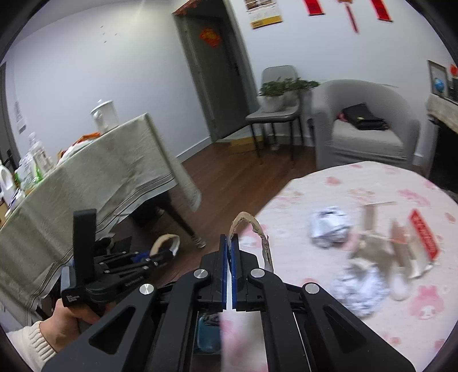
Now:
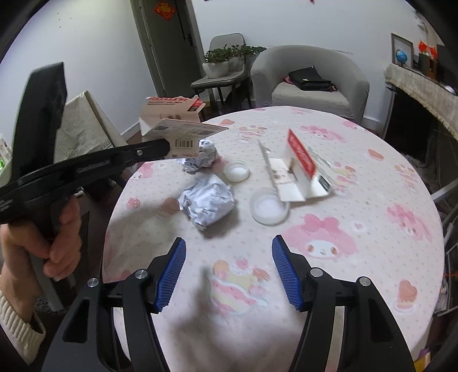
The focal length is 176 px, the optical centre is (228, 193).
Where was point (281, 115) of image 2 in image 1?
[378, 175]
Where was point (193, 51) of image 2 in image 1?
[240, 81]
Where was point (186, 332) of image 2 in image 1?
out of view
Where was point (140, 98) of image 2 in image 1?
[191, 127]
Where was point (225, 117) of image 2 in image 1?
[327, 174]
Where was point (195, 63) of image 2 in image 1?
[242, 93]
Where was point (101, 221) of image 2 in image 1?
[145, 250]
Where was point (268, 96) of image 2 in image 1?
[328, 136]
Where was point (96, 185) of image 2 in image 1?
[142, 212]
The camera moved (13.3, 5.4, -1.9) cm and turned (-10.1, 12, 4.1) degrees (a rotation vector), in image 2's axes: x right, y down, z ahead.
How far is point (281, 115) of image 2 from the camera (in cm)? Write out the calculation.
Match in image 1: (378, 175)
Lens distortion: too large to triangulate
Depth by eye ~ 32.5 cm
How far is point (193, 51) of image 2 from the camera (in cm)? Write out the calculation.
Match in image 1: (240, 81)
Lens distortion: too large to triangulate
Depth by eye ~ 208.4 cm
